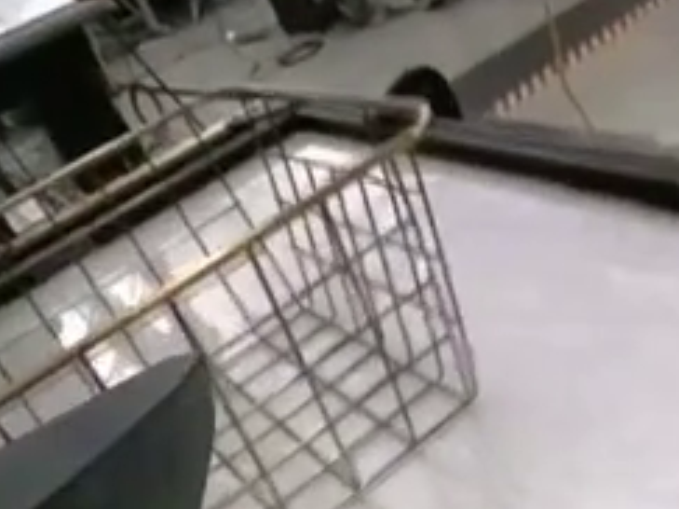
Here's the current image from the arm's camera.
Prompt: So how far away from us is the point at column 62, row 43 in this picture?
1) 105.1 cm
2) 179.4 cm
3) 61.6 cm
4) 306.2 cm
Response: 1

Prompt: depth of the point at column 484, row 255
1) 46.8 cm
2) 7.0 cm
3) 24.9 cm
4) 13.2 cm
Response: 1

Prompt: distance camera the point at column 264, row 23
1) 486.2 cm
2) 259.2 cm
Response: 1

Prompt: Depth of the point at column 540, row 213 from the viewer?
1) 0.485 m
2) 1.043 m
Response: 1

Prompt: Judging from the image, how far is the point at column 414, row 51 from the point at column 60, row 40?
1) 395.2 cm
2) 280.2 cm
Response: 2

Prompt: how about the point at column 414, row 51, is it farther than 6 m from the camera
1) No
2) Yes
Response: 1

